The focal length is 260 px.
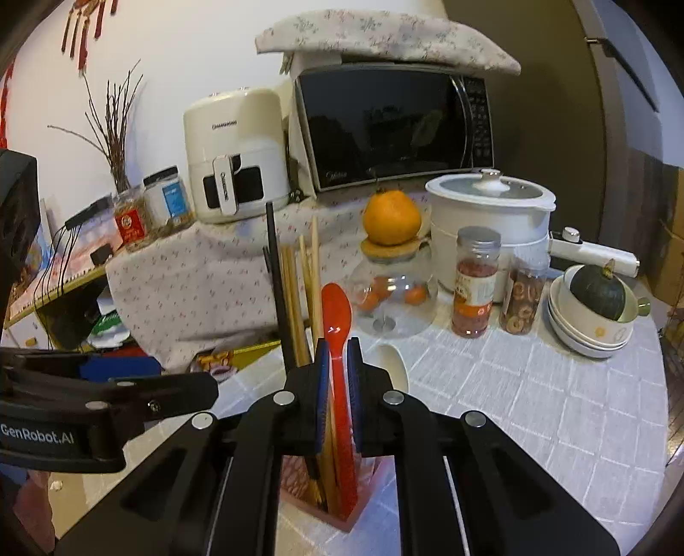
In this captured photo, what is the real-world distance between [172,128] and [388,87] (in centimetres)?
65.4

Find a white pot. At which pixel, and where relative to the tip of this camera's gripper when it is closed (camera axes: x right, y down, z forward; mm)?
(491, 214), offset (207, -129, 174)

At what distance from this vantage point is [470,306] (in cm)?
31.2

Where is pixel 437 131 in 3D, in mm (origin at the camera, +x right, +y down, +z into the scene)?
(216, -325, 468)

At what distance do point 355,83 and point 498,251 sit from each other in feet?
1.30

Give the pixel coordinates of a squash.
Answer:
(599, 295)

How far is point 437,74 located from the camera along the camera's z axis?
40.2 cm

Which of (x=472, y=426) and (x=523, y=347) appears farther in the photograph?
(x=523, y=347)

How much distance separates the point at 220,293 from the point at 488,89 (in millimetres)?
938

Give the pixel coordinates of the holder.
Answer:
(342,504)

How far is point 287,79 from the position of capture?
606mm

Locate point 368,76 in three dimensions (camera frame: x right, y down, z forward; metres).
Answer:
(0.061, -0.397, 0.391)

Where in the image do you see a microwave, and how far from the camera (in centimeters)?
(393,123), 44.9 centimeters

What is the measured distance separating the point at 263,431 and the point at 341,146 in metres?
0.49

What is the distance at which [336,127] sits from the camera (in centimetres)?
43.3

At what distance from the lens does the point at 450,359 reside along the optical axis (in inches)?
12.35

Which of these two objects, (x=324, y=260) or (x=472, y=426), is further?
(x=324, y=260)

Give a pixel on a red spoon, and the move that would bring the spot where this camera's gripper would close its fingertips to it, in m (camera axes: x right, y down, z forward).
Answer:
(338,324), offset (0.000, -0.011, 0.033)

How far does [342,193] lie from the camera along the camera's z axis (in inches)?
21.26

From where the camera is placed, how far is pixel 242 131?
0.45 m

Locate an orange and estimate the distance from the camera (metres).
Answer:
[390,218], 0.315 metres

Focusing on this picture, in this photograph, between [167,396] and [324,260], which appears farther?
[324,260]

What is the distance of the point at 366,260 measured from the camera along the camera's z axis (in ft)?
1.21
